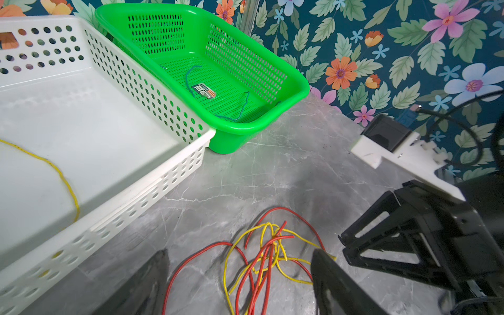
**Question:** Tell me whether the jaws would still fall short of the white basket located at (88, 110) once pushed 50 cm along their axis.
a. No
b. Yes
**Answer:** a.

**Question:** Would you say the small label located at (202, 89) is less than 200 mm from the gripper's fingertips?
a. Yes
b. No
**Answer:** b.

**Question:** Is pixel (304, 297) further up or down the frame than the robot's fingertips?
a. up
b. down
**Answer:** b.

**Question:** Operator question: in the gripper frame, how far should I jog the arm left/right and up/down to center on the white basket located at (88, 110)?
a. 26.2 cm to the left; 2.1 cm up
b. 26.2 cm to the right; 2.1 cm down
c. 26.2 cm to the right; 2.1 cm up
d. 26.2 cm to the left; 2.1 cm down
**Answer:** a.

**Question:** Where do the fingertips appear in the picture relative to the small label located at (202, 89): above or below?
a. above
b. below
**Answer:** b.

